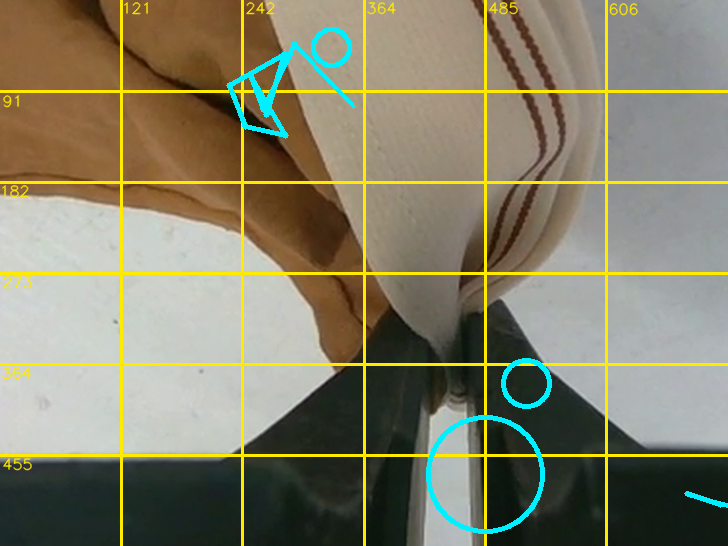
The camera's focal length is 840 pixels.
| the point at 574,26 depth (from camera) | 12.8cm |
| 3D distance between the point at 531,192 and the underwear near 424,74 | 2.6cm |
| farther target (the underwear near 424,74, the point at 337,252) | the point at 337,252 |
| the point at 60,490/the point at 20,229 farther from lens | the point at 20,229 |
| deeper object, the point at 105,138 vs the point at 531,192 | the point at 105,138 |
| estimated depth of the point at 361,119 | 12.3cm |
